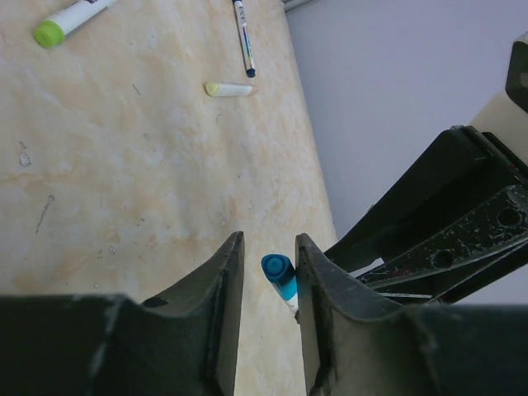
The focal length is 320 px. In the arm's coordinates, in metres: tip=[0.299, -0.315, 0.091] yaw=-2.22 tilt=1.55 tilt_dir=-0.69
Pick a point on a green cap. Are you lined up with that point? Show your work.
Green cap: at (48, 35)
Going straight down, the gripper lands at: (142, 271)
Gap right in the image: about -0.099 m
Gap up in the image: about 0.073 m
Image right, in the arm's axes = (cos(yaw), sin(yaw)) = (cos(-2.22), sin(-2.22)) = (-0.605, -0.797)
Image up, in the arm's axes = (-sin(yaw), cos(yaw)) = (0.797, -0.605)
Move = gap right * image right + gap up * image up = -0.099 * (-0.605, -0.797) + 0.073 * (0.797, -0.605) = (0.118, 0.035) m
Target = tip + move = (0.299, -0.315) + (0.118, 0.035) = (0.417, -0.280) m
Distance to move = sqrt(0.118^2 + 0.035^2) = 0.123 m
Lined up (within 0.02 m)? 0.123 >= 0.02, so no
